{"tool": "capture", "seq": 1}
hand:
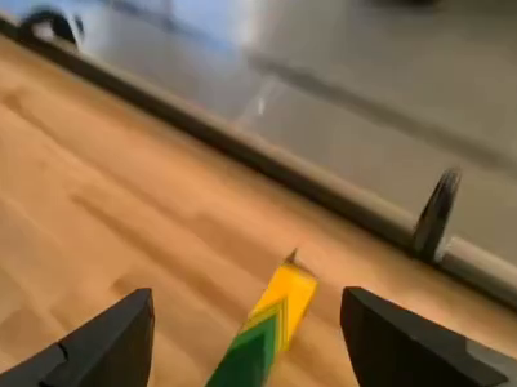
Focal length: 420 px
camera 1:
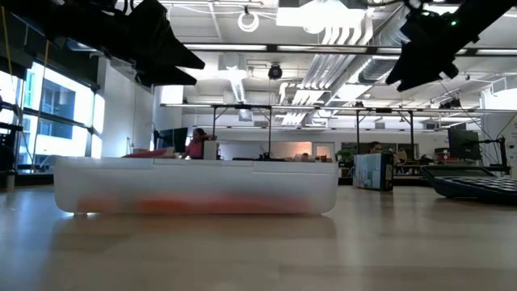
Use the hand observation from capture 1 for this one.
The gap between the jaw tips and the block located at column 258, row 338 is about 154 mm.
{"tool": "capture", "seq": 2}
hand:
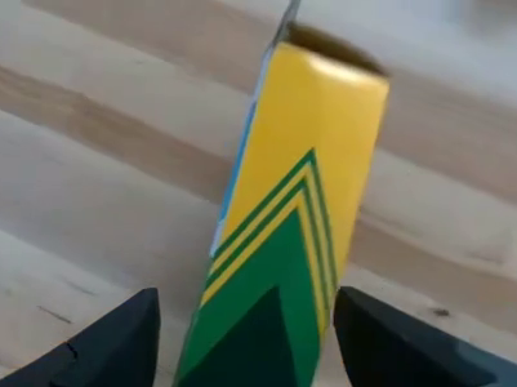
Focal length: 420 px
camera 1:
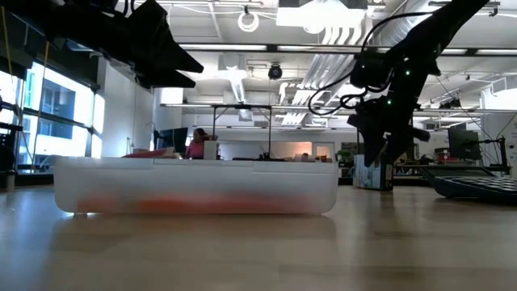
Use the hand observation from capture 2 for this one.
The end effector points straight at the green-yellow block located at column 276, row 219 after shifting 3 mm right and 27 mm up.
